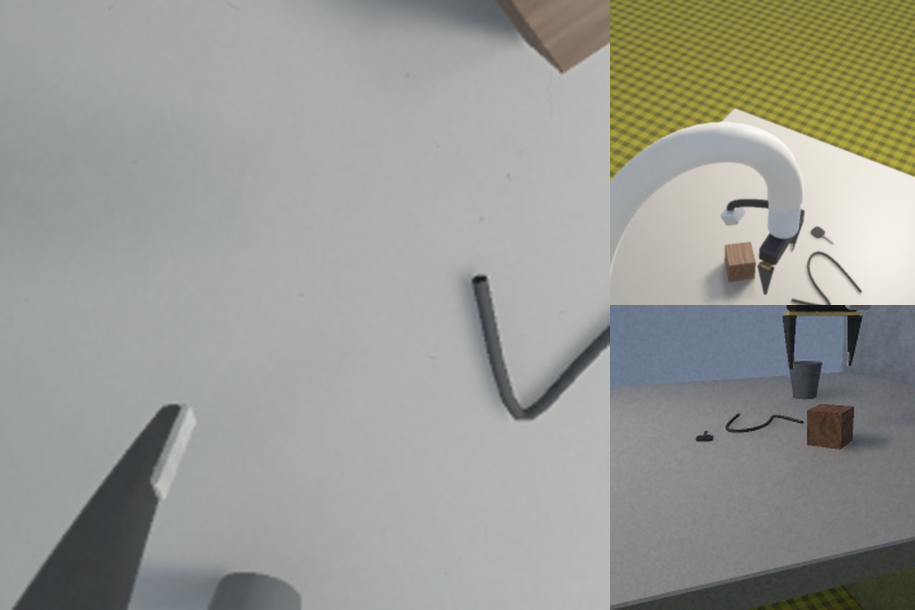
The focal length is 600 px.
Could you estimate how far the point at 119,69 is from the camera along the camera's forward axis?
187 mm

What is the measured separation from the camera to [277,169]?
199 millimetres

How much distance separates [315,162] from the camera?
0.20 metres

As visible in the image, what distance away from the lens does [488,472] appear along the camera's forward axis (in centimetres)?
26.4

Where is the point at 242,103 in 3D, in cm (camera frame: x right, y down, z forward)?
(-2.2, -6.5, 18.8)

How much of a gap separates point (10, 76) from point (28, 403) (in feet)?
0.54

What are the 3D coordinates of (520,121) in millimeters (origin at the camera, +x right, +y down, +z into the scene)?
(67, -59, 175)

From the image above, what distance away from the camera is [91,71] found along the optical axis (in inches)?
7.43

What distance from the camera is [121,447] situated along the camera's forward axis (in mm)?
293

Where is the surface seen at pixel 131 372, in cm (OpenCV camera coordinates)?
(-7.8, 3.0, 26.2)

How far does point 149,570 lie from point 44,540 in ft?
0.26

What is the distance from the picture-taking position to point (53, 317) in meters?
0.25

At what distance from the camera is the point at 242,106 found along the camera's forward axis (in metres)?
0.19

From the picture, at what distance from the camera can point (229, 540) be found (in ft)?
1.07
